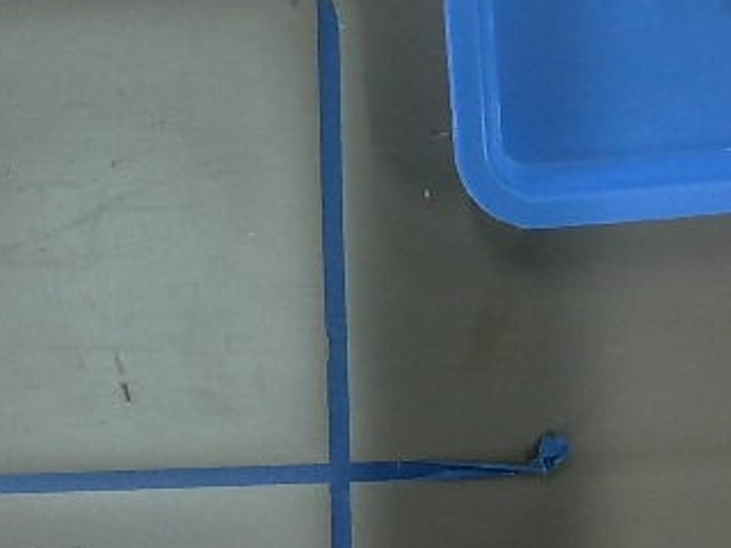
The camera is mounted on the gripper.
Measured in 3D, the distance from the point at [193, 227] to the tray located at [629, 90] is twenty-one centimetres.
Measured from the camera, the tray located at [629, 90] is forty-nine centimetres away.
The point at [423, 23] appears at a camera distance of forty-eight centimetres.
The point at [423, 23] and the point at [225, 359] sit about nineteen centimetres from each other.
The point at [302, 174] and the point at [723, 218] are twenty centimetres apart.
